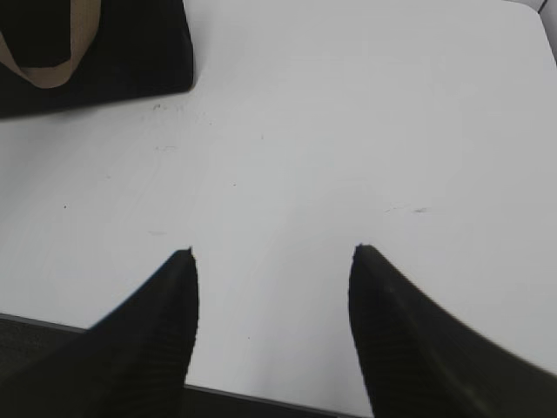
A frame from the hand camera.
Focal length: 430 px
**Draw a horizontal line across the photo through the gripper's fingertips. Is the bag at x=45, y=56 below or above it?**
The bag at x=45, y=56 appears above the gripper's fingertips in the photo.

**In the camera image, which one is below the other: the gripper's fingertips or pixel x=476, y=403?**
Pixel x=476, y=403 appears below the gripper's fingertips in the camera image.

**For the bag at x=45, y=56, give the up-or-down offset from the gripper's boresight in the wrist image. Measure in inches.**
In the eye-in-hand camera, the up/down gap between the gripper's aim and the bag at x=45, y=56 is 0.9 inches up.

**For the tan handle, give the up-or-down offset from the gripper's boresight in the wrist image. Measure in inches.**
In the eye-in-hand camera, the up/down gap between the gripper's aim and the tan handle is 2.3 inches up.

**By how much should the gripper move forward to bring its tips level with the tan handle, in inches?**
Along where the gripper points, the separation between its tips and the tan handle is 12.6 inches.

